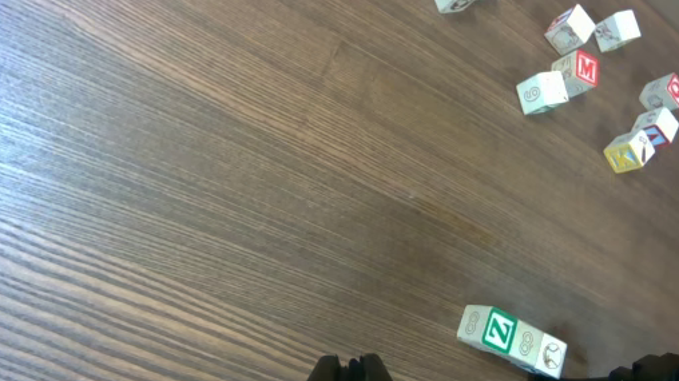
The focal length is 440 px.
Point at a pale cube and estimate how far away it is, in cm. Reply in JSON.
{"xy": [543, 92], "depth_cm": 38.9}
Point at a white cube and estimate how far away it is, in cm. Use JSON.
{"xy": [570, 31], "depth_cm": 42.0}
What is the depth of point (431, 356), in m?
0.340
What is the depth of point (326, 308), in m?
0.311
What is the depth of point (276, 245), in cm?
30.2
